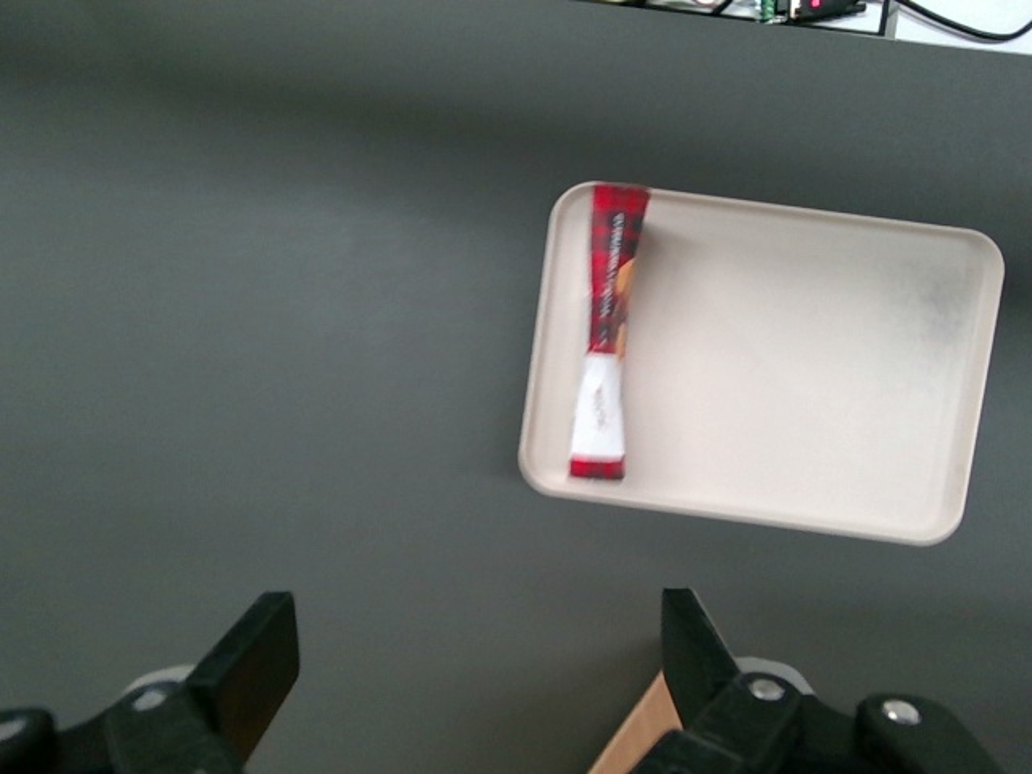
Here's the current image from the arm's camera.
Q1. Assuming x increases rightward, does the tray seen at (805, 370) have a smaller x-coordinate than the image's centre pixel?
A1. no

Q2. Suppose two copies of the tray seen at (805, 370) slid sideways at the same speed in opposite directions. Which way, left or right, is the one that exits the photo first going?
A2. right

